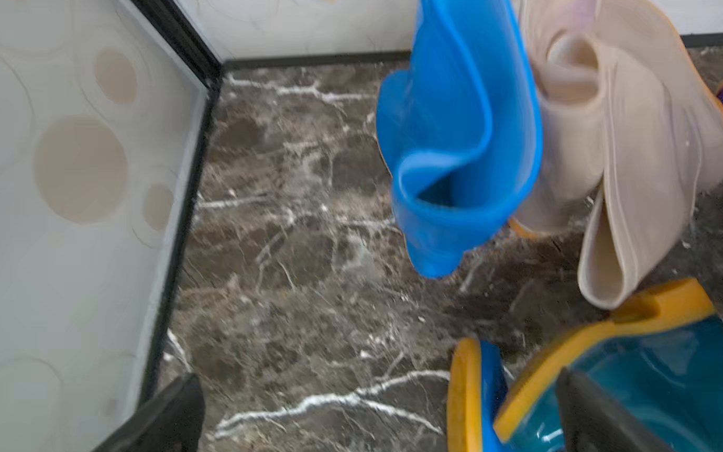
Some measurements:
Relative to the camera, is the spot at pixel (494,450) nearer than the spot at pixel (85,106)? yes
How far is the spot at pixel (707,444) from me, looking through this camera? Use m. Leave out the unit. 0.25
Please report the distance between the lens and the spot at pixel (533,371). Use m. Leave out the unit. 0.26
Depth-wise, which is further back, the spot at pixel (544,16) or the spot at pixel (354,176)? spot at pixel (354,176)
What depth does the camera see the spot at pixel (119,107) at? Use m. Leave out the unit. 0.42
